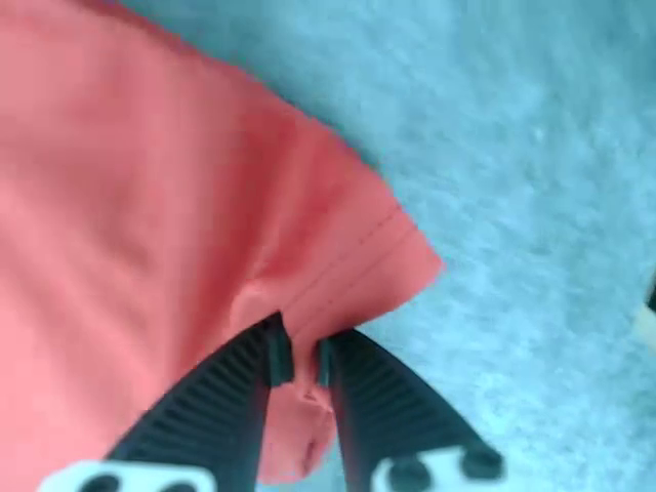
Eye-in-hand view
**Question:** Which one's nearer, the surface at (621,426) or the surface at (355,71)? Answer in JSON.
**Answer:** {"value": "surface at (355,71)"}

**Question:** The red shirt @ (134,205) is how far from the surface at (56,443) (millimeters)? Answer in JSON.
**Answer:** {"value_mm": 87}

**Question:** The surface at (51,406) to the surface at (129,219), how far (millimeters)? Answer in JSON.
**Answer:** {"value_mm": 69}

